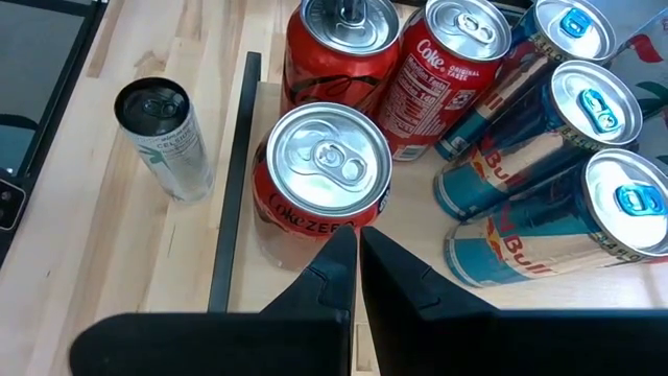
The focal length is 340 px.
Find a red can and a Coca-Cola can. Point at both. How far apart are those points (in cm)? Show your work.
Red can: pixel (341, 45), depth ≈ 17.1 cm
Coca-Cola can: pixel (324, 160), depth ≈ 14.5 cm
Gap in the image plane ≈ 6.1 cm
Depth gap = 17.1 - 14.5 = 2.6 cm
Distance = √(gap in the image plane² + depth gap²) = √(6.1² + 2.6²) = 6.6 cm
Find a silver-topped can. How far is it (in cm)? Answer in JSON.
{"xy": [576, 116], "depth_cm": 16.9}
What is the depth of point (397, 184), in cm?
28.5
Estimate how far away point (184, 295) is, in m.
0.356
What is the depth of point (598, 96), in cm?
17.6
